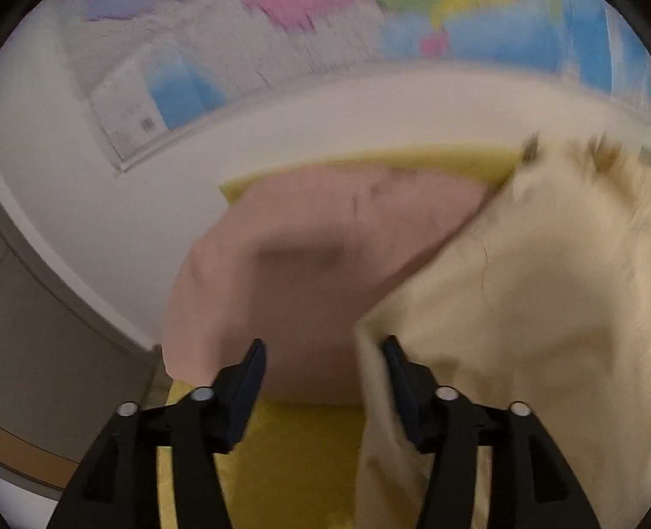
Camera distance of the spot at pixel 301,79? 239 millimetres
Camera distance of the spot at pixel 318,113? 279 millimetres
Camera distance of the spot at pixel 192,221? 439 millimetres
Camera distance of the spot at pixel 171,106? 252 millimetres
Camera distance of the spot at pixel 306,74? 233 millimetres
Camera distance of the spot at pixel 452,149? 284 millimetres
